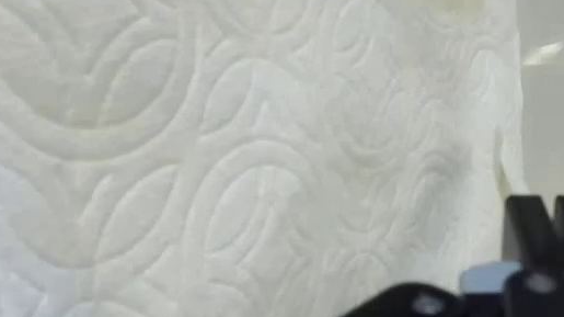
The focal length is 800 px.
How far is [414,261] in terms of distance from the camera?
0.269m

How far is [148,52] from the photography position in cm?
16.5

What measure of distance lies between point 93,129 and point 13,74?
0.061 feet

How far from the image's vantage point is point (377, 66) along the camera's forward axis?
243 mm

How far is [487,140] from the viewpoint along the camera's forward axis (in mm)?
325

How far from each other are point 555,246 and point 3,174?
9.5cm

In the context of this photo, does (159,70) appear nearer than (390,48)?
Yes

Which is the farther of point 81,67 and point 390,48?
point 390,48

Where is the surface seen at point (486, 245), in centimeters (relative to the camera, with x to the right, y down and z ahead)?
(8.5, 3.6, 32.5)

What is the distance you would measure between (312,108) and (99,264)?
0.263 ft

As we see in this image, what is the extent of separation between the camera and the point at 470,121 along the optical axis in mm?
309

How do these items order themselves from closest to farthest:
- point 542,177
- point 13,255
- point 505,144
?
point 13,255, point 505,144, point 542,177

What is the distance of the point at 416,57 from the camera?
26.9 centimetres

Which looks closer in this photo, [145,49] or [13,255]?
[13,255]

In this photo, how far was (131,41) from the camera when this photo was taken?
16.1cm

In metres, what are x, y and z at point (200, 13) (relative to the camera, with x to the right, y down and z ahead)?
(-0.017, -0.031, 0.178)

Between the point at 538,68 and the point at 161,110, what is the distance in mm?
267

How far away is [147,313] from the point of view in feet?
0.536

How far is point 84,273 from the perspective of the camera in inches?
5.94

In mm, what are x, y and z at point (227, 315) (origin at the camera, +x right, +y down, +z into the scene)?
(-12, 35, 183)

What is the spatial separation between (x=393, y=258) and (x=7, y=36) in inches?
5.96

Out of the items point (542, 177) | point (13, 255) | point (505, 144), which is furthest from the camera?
point (542, 177)
